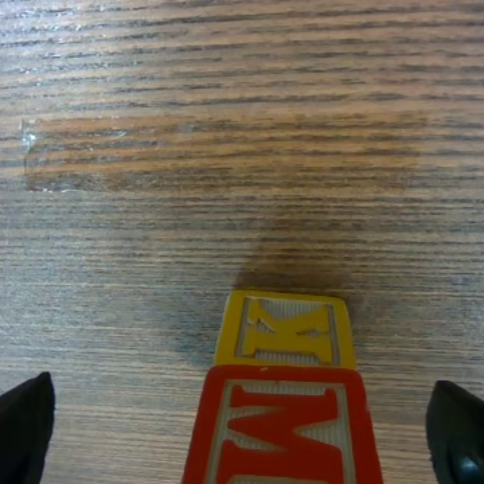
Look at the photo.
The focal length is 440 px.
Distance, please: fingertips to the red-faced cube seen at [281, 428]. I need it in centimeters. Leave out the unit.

2.3

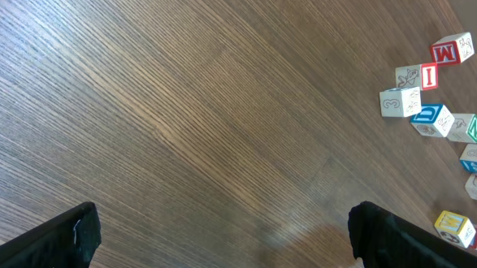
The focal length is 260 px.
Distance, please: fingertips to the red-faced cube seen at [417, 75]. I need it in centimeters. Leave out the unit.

31.2

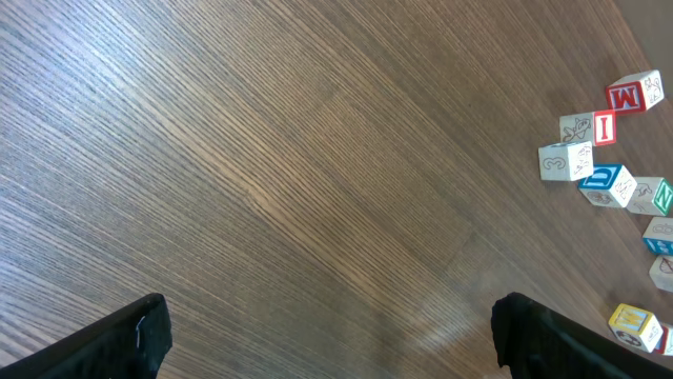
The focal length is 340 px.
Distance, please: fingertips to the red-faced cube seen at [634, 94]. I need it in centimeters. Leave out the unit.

38.5

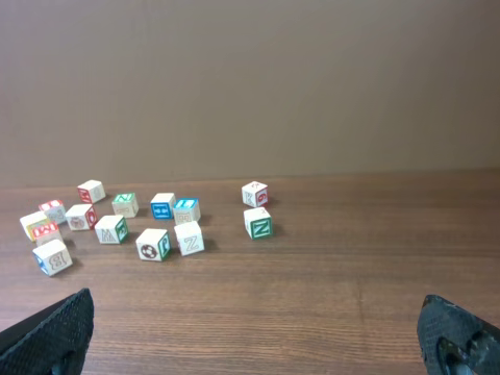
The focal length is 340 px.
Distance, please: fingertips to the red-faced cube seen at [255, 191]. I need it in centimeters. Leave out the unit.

42.9

